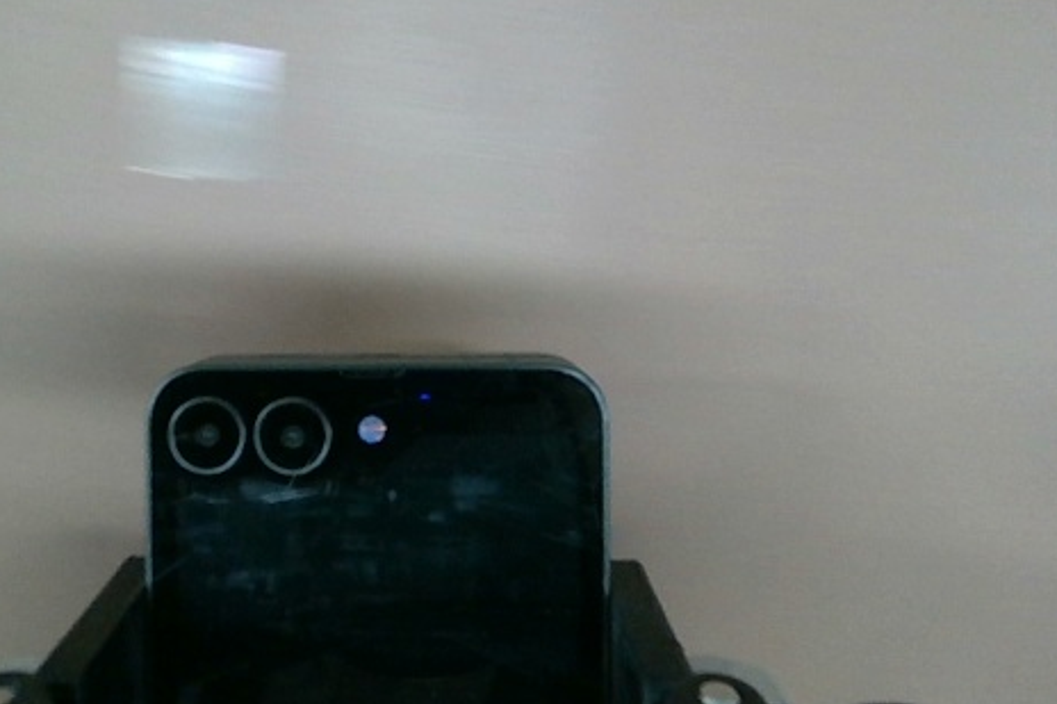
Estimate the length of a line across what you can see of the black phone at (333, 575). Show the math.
True size ≈ 6.9 cm
Edge pixels: (149, 575), (607, 575)
Size in the image = 607 − 149 = 458 px
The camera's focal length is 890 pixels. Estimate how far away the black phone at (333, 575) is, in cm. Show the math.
Depth = focal length × true size ÷ size in the image = 890 × 6.9 ÷ 458 = 13.4 cm
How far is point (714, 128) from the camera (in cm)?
20.6
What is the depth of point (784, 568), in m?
0.215
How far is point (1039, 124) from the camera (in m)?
0.211
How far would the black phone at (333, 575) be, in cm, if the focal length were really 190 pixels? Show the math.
Depth = focal length × true size ÷ size in the image = 190 × 6.9 ÷ 458 = 2.9 cm
